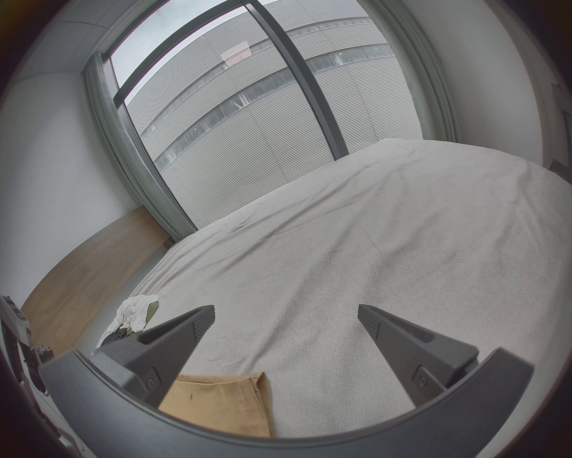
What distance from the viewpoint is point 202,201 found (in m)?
1.186

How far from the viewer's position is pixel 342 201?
39.6cm

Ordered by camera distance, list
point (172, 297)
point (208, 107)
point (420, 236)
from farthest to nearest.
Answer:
point (208, 107)
point (172, 297)
point (420, 236)

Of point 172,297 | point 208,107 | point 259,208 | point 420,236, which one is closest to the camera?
point 420,236

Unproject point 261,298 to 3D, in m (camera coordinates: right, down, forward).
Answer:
(-0.041, 0.118, 0.252)

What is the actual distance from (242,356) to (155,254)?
1.393 metres

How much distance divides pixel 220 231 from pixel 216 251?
10.12 inches

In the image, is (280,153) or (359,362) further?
(280,153)

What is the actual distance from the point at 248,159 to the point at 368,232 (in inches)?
40.93

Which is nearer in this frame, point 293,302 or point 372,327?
point 372,327

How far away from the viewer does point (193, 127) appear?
91.9cm

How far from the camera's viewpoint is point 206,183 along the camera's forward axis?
1120mm

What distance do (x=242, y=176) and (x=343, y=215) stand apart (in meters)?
0.963

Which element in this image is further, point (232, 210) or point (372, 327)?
point (232, 210)

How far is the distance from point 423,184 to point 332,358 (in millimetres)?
389

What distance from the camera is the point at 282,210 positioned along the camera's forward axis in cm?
55.9

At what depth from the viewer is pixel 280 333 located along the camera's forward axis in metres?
0.180

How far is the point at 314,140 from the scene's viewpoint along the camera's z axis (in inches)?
39.40

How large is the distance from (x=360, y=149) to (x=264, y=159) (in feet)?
2.249

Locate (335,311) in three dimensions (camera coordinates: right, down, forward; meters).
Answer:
(0.061, 0.100, 0.171)

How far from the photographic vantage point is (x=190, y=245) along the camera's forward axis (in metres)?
0.863

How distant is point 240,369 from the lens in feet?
0.502

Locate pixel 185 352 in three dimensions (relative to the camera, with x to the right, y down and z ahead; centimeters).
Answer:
(-4.9, 6.0, 5.4)
